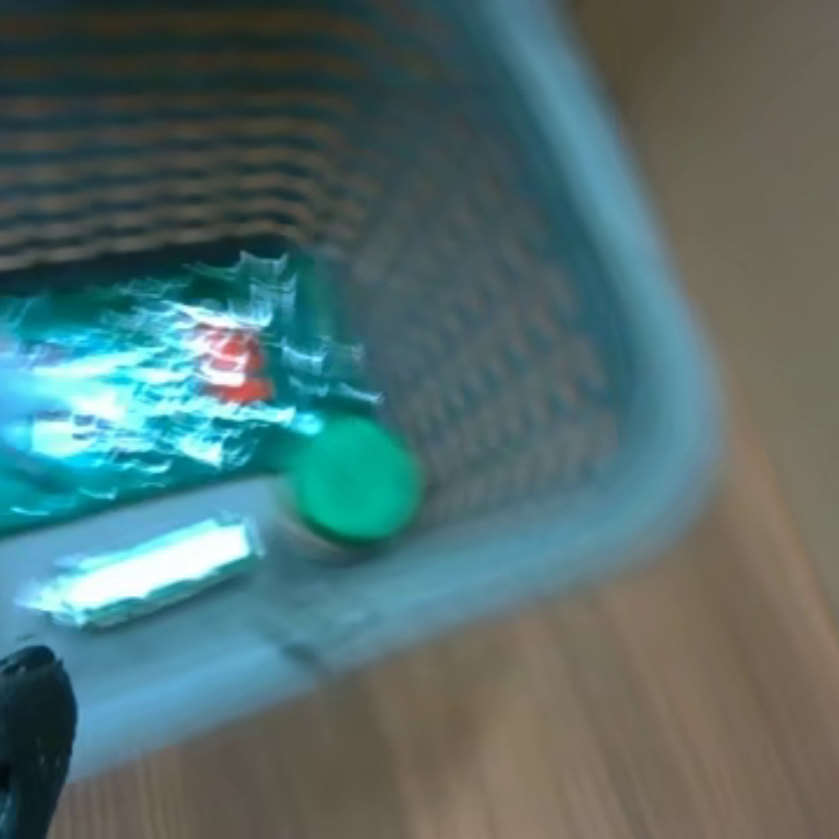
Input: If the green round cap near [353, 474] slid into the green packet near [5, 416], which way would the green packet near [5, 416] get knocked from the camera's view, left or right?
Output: left
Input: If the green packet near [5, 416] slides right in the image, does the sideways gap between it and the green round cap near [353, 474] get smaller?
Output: yes
